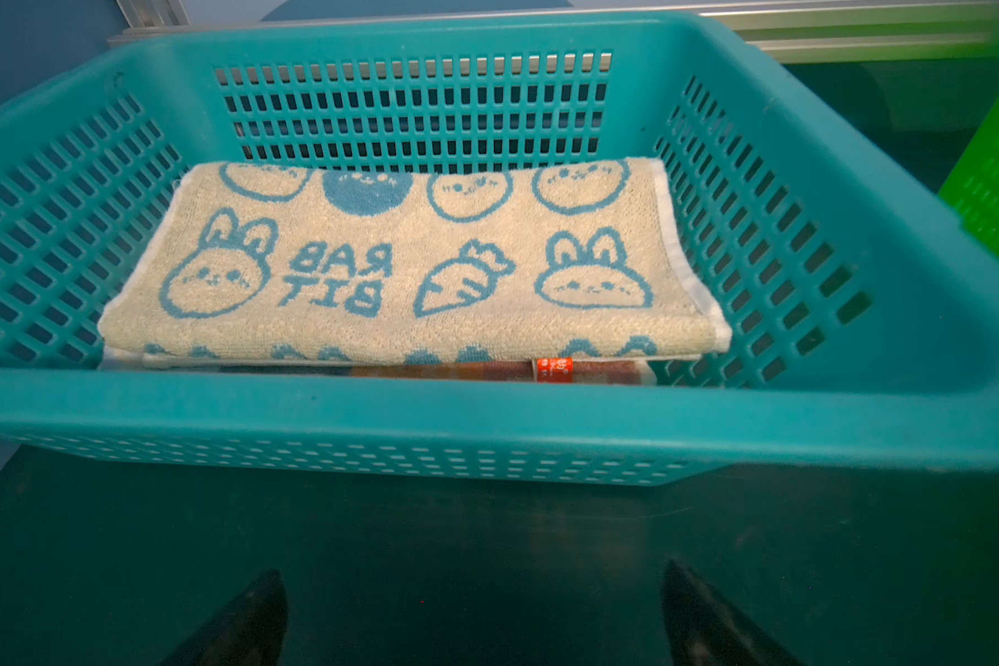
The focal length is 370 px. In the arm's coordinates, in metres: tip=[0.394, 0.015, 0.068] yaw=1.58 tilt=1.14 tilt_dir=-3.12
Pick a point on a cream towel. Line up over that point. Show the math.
Cream towel: at (405, 270)
Spot straight below the gripper: (475, 593)
Gap right in the image ≈ -0.031 m
Gap up in the image ≈ 0.122 m
Image right, in the arm's axes = (cos(yaw), sin(yaw)) = (cos(1.58), sin(1.58)) = (-0.009, 1.000)
Image up, in the arm's axes = (-sin(yaw), cos(yaw)) = (-1.000, -0.009)
Move = gap right × image right + gap up × image up = -0.031 × (-0.009, 1.000) + 0.122 × (-1.000, -0.009) = (-0.122, -0.032) m
Target = tip + move = (0.394, 0.015) + (-0.122, -0.032) = (0.272, -0.017) m
Distance to move = √((-0.122)² + (-0.032)²) = 0.126 m
Lined up before the move (within 0.02 m)? 0.126 ≥ 0.02, so no
